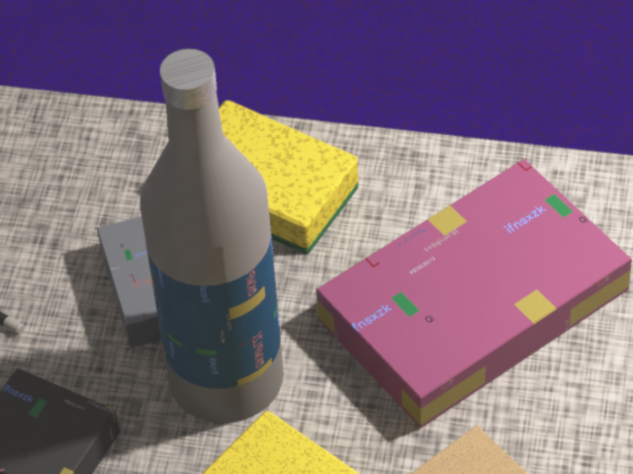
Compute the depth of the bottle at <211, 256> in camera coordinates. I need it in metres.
The bottle at <211, 256> has a depth from the camera of 1.36m.
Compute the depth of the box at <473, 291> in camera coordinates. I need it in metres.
The box at <473, 291> has a depth from the camera of 1.51m.
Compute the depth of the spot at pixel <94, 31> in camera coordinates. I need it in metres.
The spot at pixel <94, 31> has a depth from the camera of 2.99m.
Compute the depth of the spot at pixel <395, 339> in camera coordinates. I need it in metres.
The spot at pixel <395, 339> has a depth from the camera of 1.49m.
